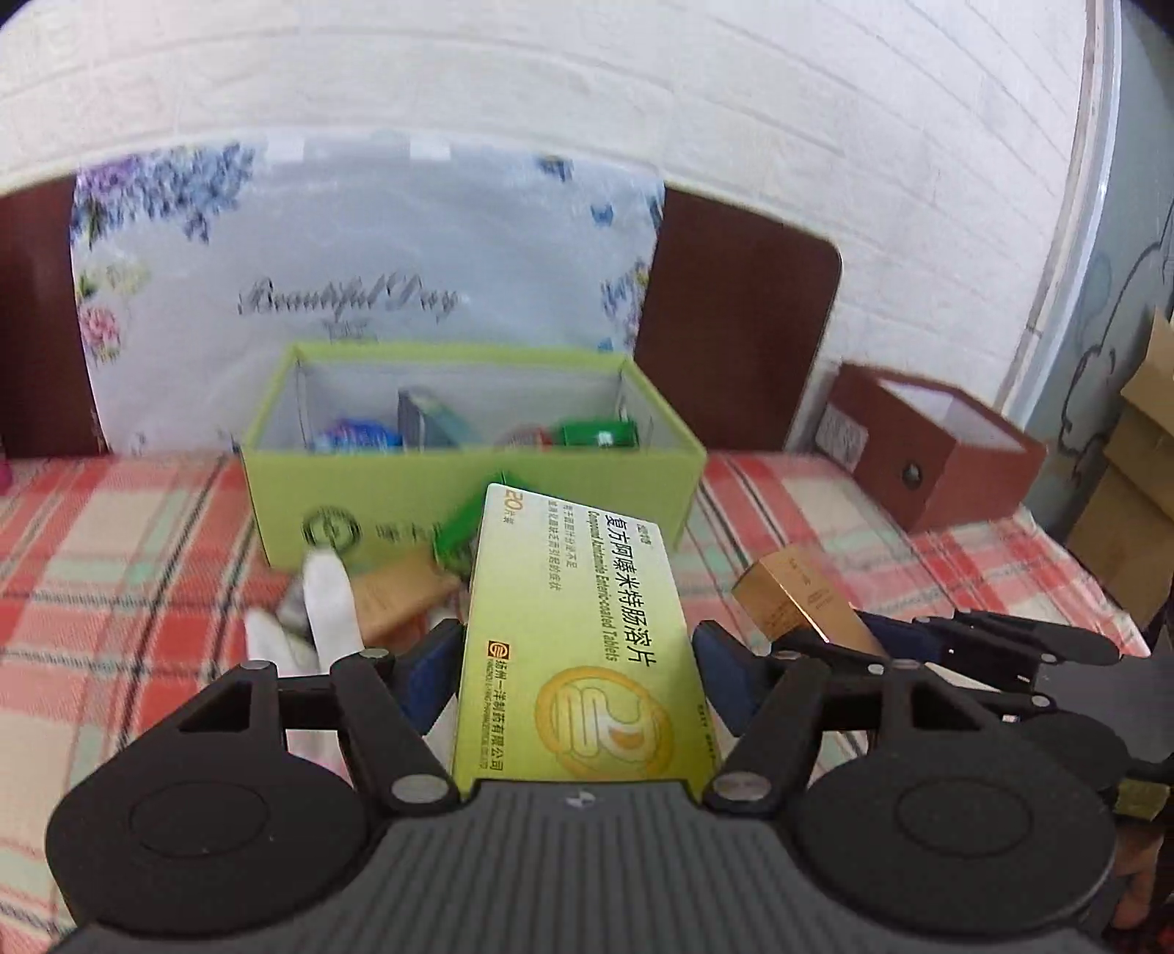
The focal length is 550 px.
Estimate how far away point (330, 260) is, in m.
0.341
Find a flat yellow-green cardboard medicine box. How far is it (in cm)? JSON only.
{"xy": [579, 646], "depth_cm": 12.8}
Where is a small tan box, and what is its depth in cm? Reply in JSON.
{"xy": [396, 597], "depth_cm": 27.2}
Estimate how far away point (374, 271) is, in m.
0.356
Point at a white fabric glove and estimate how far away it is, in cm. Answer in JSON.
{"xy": [322, 610], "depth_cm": 23.9}
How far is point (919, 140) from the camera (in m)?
0.412
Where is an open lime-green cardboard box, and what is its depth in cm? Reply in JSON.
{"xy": [469, 484], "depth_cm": 29.9}
